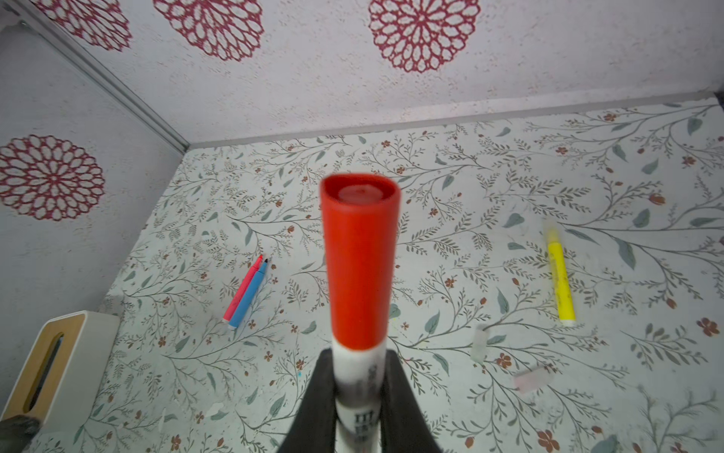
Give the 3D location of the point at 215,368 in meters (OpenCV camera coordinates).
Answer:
(-0.239, 0.230, 0.418)

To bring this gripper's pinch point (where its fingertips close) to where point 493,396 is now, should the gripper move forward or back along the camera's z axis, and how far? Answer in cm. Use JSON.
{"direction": "forward", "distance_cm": 20.4}

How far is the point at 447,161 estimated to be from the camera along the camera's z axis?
1.515ft

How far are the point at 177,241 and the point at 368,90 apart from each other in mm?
535

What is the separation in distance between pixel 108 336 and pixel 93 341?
0.024 meters

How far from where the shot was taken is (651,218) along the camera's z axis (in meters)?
0.331

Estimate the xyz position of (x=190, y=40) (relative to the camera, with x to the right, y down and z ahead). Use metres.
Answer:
(-0.339, -0.334, 0.504)

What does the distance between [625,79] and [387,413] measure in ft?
1.997

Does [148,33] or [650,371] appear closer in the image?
[650,371]

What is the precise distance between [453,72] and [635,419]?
0.501 m

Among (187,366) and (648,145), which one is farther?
(187,366)

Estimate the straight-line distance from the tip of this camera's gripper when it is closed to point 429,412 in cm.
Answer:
28.8

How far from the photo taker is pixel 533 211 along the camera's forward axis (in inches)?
14.91

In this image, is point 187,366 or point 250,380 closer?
point 250,380

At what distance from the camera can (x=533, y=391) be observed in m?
0.289

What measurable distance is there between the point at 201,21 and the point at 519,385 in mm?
733

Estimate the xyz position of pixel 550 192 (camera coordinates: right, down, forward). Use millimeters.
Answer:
(290, -39, 383)

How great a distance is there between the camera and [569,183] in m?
0.381

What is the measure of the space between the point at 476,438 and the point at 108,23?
895 mm

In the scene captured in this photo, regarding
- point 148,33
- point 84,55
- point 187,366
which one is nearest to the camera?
point 187,366

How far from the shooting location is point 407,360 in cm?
34.1

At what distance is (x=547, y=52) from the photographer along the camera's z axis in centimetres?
40.6

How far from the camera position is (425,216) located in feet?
1.398

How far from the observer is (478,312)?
1.120 feet

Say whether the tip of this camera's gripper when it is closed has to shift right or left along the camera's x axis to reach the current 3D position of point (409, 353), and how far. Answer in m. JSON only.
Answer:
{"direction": "right", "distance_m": 0.069}

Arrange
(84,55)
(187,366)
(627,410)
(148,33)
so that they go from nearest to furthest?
(627,410) < (187,366) < (148,33) < (84,55)

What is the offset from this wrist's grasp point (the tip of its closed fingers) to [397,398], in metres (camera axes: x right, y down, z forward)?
(0.010, -0.009, -0.031)
